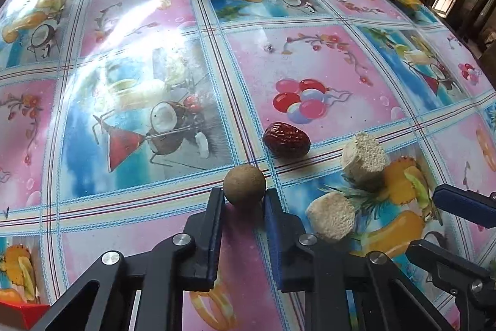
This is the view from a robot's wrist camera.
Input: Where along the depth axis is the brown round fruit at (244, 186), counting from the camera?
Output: Somewhere near 115 mm.
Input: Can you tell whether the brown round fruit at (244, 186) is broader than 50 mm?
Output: no
